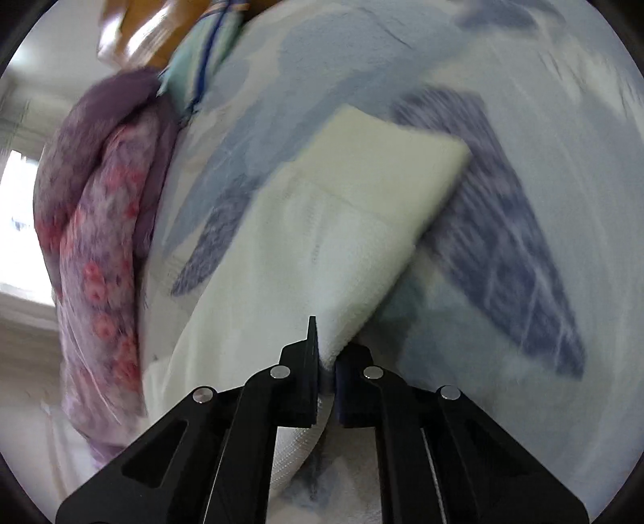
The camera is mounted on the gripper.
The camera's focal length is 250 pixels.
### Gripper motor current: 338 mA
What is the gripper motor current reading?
338 mA

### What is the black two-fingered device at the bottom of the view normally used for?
Gripping and picking up objects

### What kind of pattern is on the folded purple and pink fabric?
It has a floral pattern with pinkish-red flowers.

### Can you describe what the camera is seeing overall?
A black two-fingered gripper is reaching toward a cream-coloured piece of fabric, possibly a sock or sleeve, lying on a patterned sheet. A folded floral fabric in purple and pink sits off to the left, with something shiny and brownish at the top. Bright light comes in from the far left.

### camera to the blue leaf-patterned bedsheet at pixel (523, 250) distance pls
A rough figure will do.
4in

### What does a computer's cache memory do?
It keeps frequently used data close to the processor so it can be accessed faster.

